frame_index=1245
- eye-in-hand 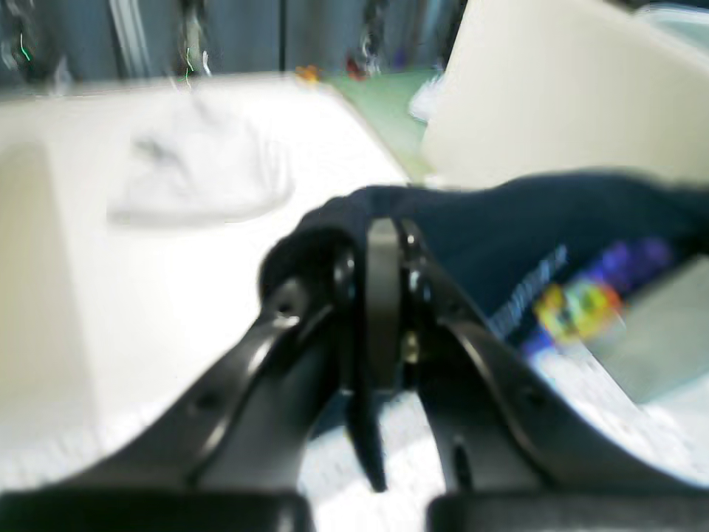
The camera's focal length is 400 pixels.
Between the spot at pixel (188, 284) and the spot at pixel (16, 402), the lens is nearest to the spot at pixel (16, 402).
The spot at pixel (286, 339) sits 80 millimeters from the camera.
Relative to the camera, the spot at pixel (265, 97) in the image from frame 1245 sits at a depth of 788 millimeters.
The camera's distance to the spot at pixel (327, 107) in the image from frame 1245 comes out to 798 millimeters.
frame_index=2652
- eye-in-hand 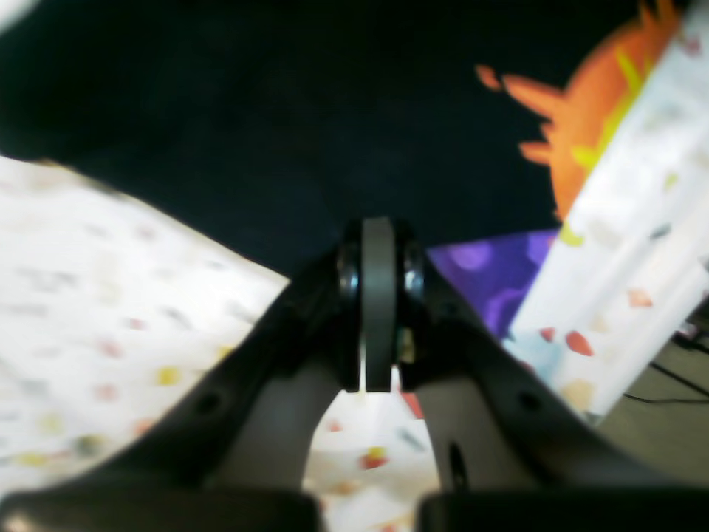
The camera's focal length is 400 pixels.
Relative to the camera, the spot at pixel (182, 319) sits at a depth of 193 millimeters.
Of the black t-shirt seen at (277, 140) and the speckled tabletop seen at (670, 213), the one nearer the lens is the speckled tabletop.
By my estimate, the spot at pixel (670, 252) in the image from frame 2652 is 144 millimeters from the camera.
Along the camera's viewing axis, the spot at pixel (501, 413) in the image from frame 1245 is 61 millimeters out.
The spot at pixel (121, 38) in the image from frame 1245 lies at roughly 685 millimeters from the camera.
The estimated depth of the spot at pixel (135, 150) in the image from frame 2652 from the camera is 187 millimeters.
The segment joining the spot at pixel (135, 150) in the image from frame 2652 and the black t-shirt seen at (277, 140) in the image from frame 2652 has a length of 66 millimeters.
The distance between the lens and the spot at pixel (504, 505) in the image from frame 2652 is 37 millimeters.
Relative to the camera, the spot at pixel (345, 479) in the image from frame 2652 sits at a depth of 186 millimeters.
